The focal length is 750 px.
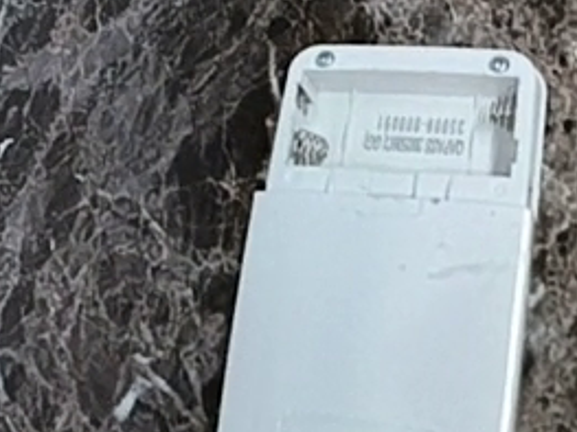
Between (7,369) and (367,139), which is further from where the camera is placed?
(7,369)

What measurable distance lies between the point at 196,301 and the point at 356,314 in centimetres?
4.5

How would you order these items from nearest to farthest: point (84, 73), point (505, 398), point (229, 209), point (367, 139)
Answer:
point (505, 398) < point (367, 139) < point (229, 209) < point (84, 73)

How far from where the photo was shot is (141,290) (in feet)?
0.558

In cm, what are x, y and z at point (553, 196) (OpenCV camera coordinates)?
(5.3, -0.5, 14.6)

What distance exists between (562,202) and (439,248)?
3.2 cm

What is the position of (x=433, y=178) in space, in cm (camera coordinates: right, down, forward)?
(2.7, -0.7, 14.0)

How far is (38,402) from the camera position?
0.171m

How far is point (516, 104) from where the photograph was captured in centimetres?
14.1

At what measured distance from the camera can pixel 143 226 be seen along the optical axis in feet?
0.574

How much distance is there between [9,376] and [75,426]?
0.079 ft

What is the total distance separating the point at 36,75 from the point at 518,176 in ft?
0.444

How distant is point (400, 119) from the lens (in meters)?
0.147

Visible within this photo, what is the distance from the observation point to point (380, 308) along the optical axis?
5.24 inches

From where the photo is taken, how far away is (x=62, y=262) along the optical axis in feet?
0.590

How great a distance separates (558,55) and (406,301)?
0.221 feet

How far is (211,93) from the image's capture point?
180 mm

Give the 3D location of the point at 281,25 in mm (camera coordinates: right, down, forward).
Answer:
(-3, -46, 180)

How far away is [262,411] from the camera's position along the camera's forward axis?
0.135 m

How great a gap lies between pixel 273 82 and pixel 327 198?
0.044m

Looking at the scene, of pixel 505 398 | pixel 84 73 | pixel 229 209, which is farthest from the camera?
pixel 84 73

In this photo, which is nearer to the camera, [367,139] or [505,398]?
[505,398]
